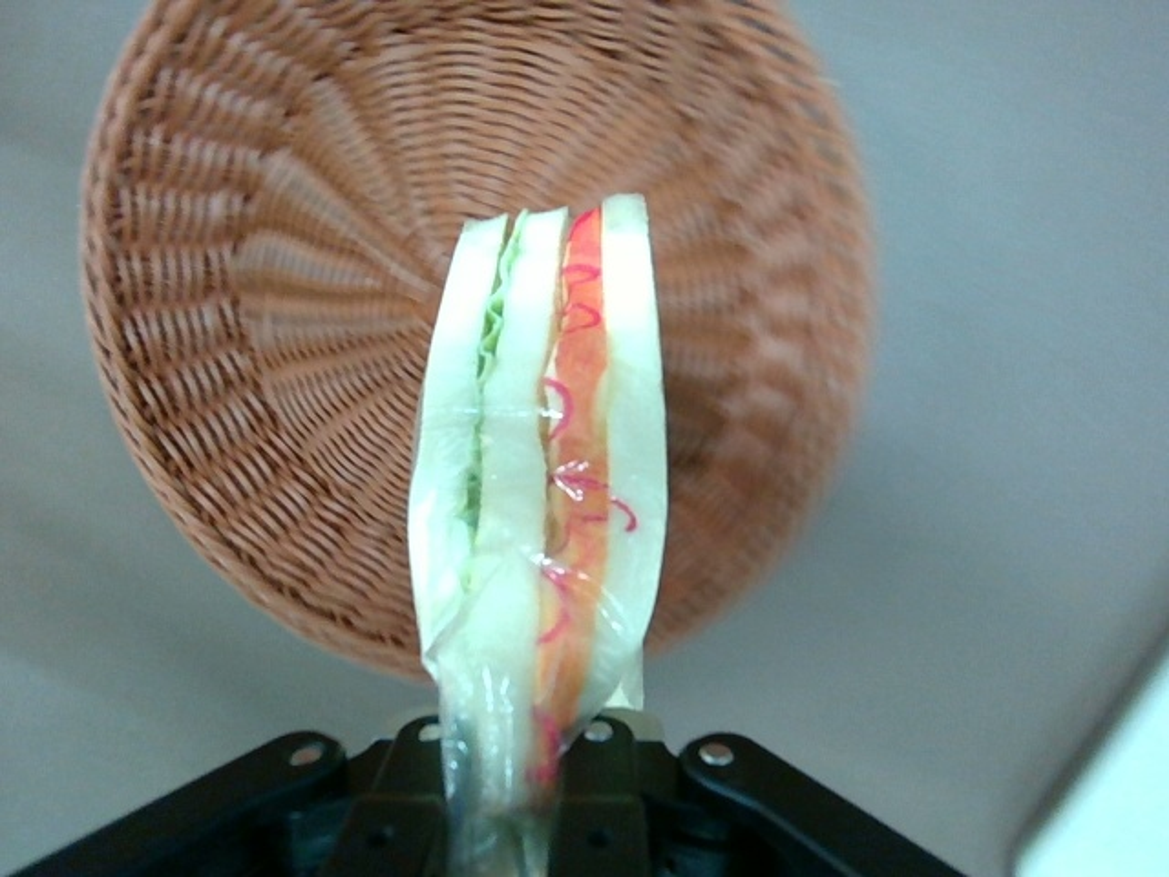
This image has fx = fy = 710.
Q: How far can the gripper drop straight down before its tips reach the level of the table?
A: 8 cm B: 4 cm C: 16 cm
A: C: 16 cm
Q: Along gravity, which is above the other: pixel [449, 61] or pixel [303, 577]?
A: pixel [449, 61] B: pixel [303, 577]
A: B: pixel [303, 577]
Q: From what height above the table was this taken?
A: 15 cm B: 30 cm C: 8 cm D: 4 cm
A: B: 30 cm
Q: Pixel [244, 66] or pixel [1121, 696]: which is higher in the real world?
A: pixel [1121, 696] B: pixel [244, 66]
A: B: pixel [244, 66]
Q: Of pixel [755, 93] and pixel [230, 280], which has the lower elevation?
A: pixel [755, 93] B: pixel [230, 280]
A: B: pixel [230, 280]
